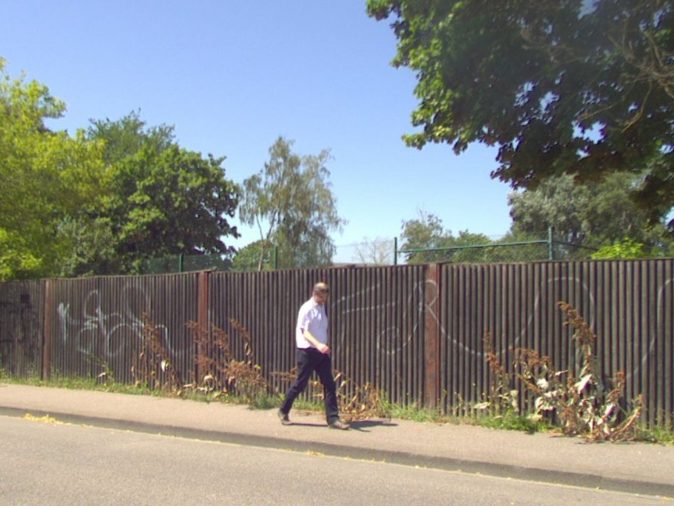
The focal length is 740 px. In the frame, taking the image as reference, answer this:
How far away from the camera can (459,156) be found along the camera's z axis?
1769cm

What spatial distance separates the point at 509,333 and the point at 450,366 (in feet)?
2.97

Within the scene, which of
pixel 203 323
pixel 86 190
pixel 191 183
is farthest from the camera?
pixel 191 183

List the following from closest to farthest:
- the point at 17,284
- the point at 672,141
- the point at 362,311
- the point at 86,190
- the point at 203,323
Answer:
the point at 362,311, the point at 203,323, the point at 17,284, the point at 672,141, the point at 86,190

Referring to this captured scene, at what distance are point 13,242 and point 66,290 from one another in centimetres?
252

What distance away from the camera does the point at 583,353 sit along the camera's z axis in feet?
31.1

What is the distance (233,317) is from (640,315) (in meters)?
5.82

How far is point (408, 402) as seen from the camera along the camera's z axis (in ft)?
34.3

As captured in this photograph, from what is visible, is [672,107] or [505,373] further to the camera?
[672,107]

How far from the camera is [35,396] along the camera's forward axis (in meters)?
12.2

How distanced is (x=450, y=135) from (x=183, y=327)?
24.4ft

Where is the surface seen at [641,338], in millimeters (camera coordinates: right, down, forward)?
(3501, 993, 9200)

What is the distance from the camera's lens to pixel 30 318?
14.3 m

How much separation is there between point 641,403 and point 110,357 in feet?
28.4

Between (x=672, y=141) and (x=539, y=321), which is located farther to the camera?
(x=672, y=141)

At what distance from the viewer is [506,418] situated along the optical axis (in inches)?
370

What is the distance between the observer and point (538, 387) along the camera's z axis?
8.79 metres

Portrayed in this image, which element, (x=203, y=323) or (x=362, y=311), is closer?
(x=362, y=311)

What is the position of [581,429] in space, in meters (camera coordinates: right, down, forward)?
(2.83, 2.02, 9.09)

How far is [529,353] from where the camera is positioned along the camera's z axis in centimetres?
961

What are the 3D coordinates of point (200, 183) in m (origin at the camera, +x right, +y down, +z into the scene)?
(-11.93, -5.88, 63.53)

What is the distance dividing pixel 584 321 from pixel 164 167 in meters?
58.4

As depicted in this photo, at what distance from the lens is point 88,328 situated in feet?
44.1
